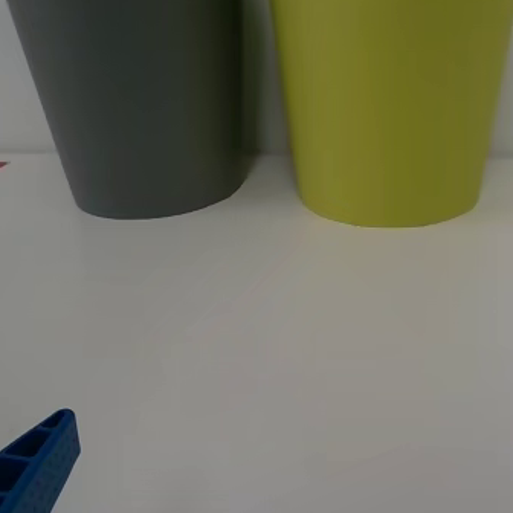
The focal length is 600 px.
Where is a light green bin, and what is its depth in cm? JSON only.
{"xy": [390, 48], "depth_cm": 39.7}
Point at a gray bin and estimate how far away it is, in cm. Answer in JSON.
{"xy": [127, 48], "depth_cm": 42.6}
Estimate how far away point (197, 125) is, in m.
0.478
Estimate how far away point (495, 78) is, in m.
0.441
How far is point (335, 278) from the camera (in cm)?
40.0
